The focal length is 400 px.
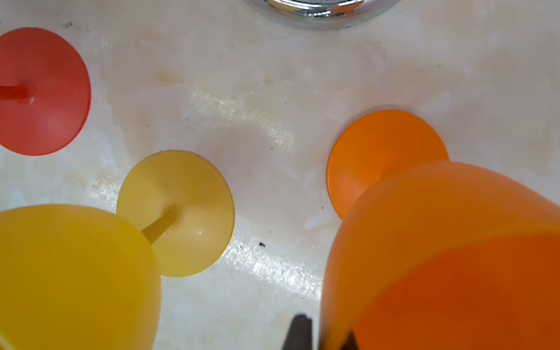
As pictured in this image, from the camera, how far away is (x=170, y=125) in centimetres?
25.2

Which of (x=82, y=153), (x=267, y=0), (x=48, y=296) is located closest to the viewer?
(x=48, y=296)

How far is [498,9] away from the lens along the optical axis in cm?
21.0

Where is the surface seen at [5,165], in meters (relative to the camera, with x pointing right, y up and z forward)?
(-0.174, 0.008, 0.272)

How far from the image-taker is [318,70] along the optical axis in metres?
0.232

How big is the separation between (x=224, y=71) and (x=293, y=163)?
0.068 m

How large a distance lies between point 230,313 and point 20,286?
17.8 cm

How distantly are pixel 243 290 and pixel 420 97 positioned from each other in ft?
0.516

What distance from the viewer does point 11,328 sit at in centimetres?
9.5

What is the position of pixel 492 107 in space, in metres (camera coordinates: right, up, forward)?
(0.127, 0.038, 0.222)

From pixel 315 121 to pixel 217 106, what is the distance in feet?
0.201

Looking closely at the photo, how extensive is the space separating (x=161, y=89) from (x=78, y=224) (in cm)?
12.7

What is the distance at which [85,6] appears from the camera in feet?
0.801

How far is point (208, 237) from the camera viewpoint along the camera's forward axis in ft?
0.856

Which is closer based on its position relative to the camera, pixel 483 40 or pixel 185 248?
pixel 483 40

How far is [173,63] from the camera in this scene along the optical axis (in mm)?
244

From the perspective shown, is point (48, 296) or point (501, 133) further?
point (501, 133)

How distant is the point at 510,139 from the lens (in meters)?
0.225

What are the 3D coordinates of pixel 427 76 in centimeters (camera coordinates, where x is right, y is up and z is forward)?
(8.8, 5.5, 22.4)

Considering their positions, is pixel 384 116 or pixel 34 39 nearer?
pixel 384 116

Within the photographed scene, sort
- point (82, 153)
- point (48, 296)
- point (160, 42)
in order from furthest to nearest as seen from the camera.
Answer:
1. point (82, 153)
2. point (160, 42)
3. point (48, 296)

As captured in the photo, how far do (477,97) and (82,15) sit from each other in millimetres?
246

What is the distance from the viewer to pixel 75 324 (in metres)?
0.111
